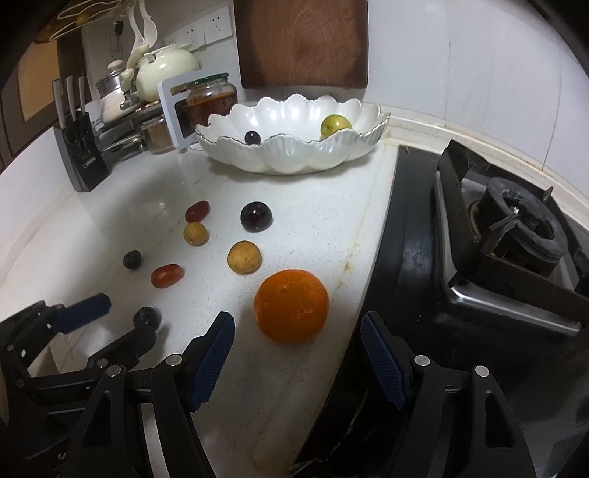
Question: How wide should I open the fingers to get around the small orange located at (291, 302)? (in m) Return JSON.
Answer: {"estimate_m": 0.042}

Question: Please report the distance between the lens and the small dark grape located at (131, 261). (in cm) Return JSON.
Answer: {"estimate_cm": 18.1}

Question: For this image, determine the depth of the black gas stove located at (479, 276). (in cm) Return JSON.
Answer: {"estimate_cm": 11.4}

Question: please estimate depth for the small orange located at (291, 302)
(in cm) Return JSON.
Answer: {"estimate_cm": 11.8}

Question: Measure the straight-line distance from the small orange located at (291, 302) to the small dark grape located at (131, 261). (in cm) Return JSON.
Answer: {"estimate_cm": 17.3}

